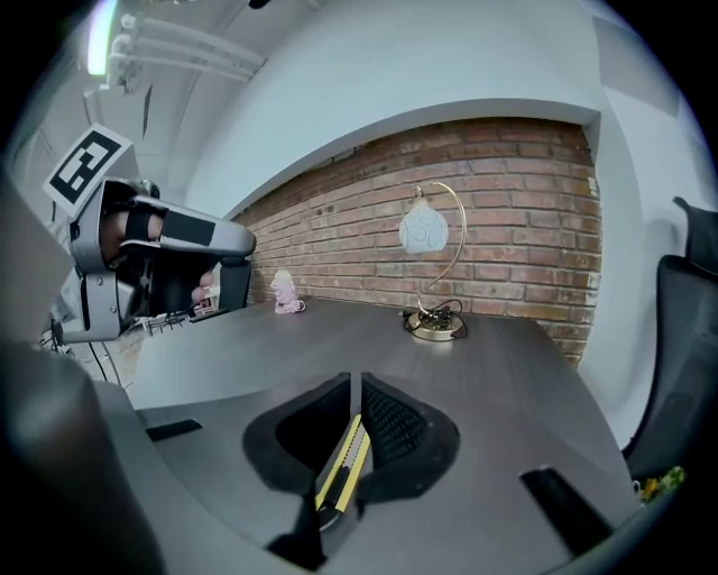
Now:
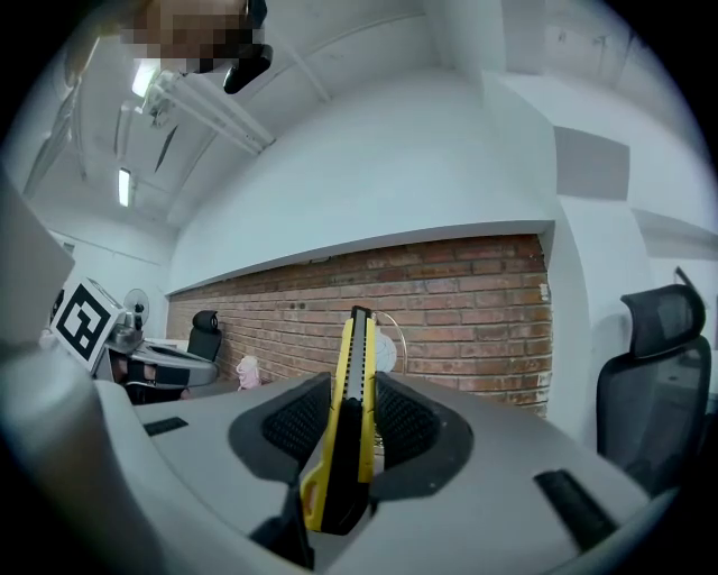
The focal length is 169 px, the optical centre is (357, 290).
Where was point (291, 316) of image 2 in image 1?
[319, 223]
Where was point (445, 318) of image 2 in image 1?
[494, 200]
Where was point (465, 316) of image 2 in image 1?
[515, 198]
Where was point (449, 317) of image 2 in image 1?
[498, 199]
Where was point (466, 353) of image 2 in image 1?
[518, 238]
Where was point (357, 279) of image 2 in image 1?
[390, 166]
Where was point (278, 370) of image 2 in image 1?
[313, 282]
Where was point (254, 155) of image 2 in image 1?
[245, 82]
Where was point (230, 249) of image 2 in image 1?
[242, 176]
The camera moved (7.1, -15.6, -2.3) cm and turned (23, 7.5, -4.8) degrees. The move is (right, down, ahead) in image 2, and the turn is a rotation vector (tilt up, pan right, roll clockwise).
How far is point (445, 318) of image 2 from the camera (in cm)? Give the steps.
Match in image 1: (494, 200)
Lens distortion: too large to triangulate
Estimated depth ≈ 56.0 cm
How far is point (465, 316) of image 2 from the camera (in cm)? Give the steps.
Match in image 1: (515, 198)
Lens distortion: too large to triangulate
Estimated depth ≈ 53.3 cm
